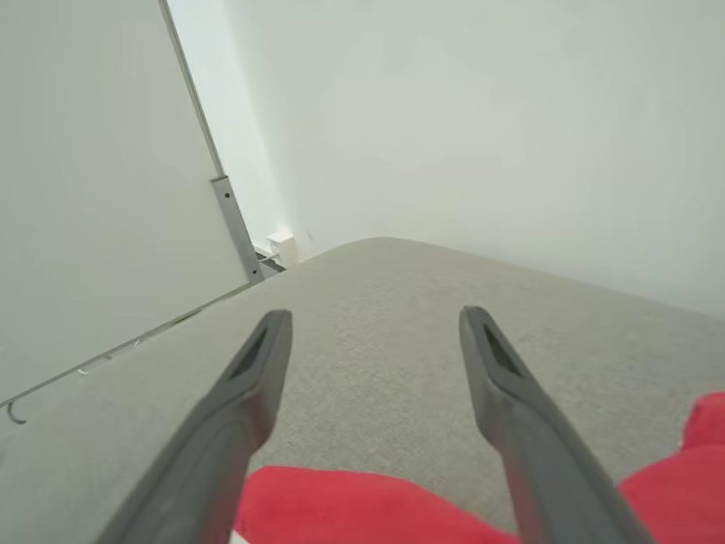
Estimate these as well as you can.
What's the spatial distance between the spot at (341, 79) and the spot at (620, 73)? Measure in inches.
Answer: 19.2 in
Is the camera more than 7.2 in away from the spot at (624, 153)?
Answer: Yes
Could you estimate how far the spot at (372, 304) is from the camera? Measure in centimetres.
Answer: 41.2 cm
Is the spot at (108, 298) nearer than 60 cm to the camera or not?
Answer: No
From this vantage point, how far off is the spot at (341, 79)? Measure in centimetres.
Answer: 78.9 cm
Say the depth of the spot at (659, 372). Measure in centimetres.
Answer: 24.7 cm
